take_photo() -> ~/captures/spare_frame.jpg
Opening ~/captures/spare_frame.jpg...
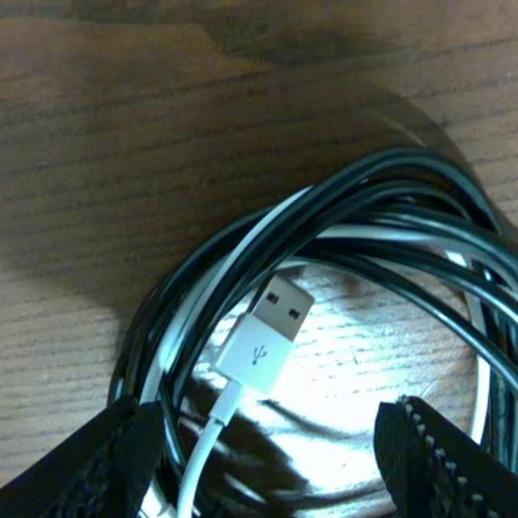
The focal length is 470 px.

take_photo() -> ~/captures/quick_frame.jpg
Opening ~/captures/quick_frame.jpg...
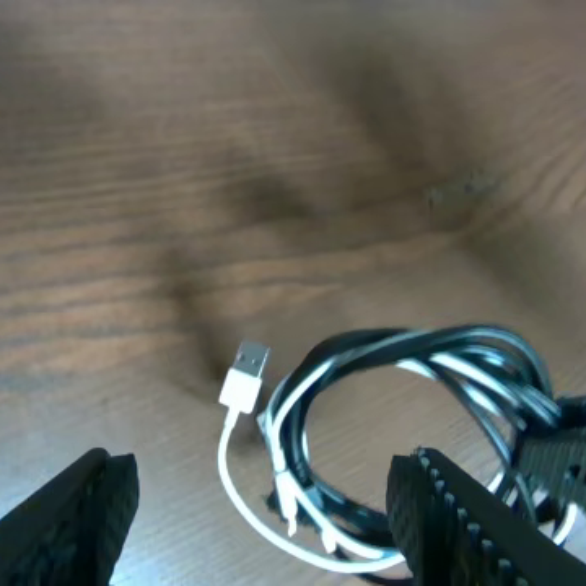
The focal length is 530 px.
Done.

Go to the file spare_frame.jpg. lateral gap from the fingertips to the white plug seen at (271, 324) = right 1 mm
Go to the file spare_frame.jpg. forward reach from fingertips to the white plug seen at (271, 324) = 14 mm
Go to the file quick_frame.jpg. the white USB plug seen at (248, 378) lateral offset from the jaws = left 8 mm
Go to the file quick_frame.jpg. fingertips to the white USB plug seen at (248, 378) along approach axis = 135 mm
